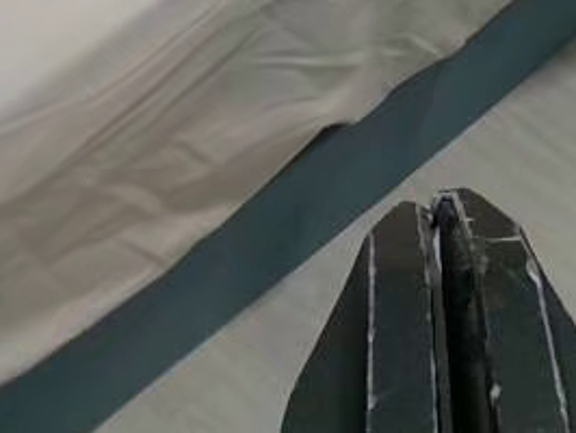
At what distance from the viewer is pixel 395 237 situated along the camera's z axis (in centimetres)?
9.6

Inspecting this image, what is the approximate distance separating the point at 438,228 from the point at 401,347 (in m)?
0.021

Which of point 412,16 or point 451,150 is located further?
point 451,150

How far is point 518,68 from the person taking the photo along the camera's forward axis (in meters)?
1.080

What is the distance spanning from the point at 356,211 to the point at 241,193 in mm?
270

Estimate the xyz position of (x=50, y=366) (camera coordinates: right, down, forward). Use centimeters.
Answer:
(-19.4, 12.3, 77.1)

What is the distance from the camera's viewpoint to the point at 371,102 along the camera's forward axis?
83.0 cm

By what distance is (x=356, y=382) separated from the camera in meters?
0.079

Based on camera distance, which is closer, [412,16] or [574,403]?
[574,403]

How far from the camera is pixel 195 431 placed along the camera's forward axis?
35.76 inches

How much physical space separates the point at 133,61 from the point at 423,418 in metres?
0.582

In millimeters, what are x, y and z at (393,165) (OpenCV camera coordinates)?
(120, -58, 998)

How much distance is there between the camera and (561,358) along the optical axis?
0.257 ft

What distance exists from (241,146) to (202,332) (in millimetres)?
278

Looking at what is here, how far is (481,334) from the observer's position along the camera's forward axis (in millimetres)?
80

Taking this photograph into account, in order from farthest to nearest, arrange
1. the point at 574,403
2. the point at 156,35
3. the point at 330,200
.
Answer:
the point at 330,200 > the point at 156,35 > the point at 574,403

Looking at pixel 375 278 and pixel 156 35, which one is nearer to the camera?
pixel 375 278

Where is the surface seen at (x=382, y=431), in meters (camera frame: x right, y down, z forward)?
(0.008, 0.017, 0.073)

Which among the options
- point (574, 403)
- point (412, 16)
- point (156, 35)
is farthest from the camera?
point (412, 16)

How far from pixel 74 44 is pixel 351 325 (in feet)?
1.847

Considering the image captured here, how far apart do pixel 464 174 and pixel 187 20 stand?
50.3cm

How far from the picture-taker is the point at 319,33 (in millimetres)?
722

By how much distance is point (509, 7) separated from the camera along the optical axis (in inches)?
36.94
